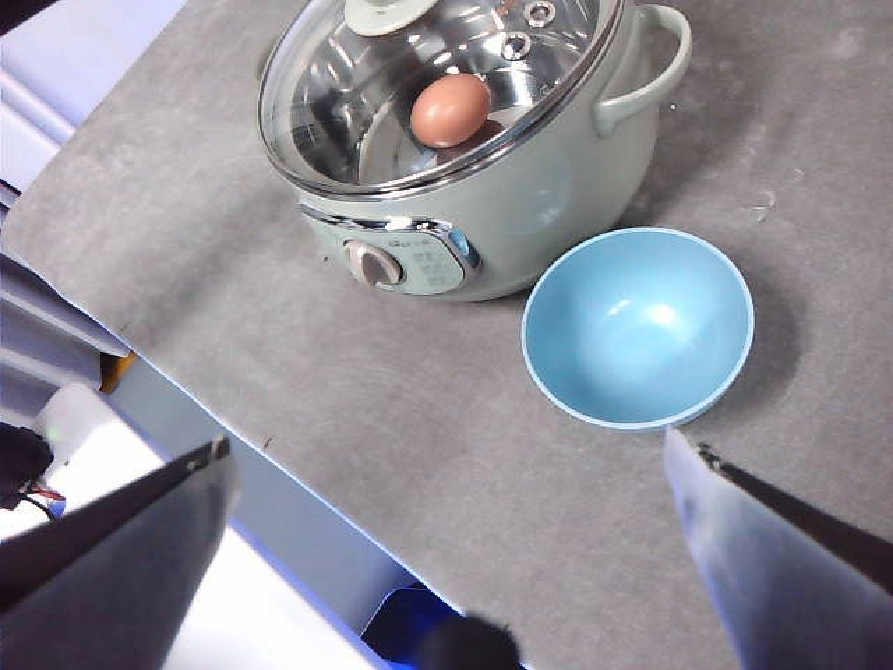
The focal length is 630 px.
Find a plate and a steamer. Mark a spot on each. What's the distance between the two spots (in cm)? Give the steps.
Plate: at (698, 278), depth: about 34.4 cm
Steamer: at (544, 208), depth: about 35.2 cm
Difference in the image plane: about 9.1 cm
Depth difference = 35.2 - 34.4 = 0.8 cm
Straight-line distance = sqrt(difference in the image plane^2 + depth difference^2) = sqrt(9.1^2 + 0.8^2) = 9.1 cm
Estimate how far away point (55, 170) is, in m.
0.748
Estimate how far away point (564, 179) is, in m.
0.344
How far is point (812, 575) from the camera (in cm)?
9.0
